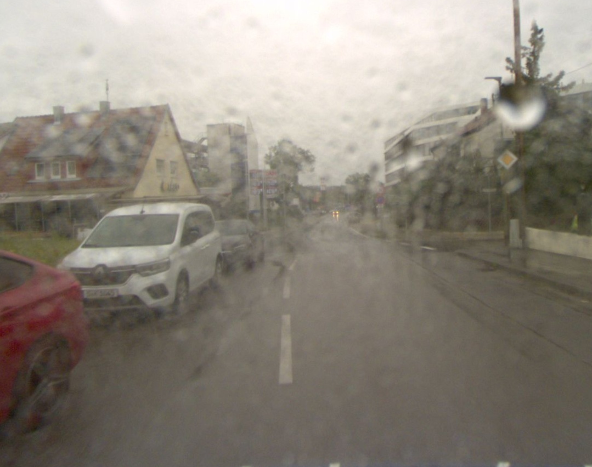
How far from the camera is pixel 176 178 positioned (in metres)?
36.2

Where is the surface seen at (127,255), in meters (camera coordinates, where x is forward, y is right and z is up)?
(8.05, -2.57, -0.32)

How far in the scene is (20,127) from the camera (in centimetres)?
3779

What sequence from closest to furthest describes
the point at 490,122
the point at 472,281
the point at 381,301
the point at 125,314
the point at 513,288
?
the point at 125,314
the point at 381,301
the point at 513,288
the point at 472,281
the point at 490,122

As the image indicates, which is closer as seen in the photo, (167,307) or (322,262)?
(167,307)

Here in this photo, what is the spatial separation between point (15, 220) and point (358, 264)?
76.5ft

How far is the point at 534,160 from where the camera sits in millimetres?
26340

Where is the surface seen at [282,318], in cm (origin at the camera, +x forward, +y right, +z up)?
(790, -16, -131)

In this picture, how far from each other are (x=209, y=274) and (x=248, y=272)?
4.34 meters

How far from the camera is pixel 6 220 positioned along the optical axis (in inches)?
1184

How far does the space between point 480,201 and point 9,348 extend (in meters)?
25.7

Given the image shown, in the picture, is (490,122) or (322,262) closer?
(322,262)

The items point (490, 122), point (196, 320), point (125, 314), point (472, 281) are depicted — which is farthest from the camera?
point (490, 122)

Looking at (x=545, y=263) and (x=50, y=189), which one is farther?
(x=50, y=189)

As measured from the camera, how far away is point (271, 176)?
63.0 metres

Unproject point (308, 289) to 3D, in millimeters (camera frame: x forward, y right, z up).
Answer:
(10689, 335, -1169)

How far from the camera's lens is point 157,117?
34.5 m

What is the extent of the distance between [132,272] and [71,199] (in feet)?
78.7

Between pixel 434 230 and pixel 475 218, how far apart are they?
505 cm

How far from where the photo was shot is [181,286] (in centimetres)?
816

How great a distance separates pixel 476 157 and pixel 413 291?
62.6 ft

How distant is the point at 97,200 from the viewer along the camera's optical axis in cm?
2853

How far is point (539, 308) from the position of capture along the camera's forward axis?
8.27 m
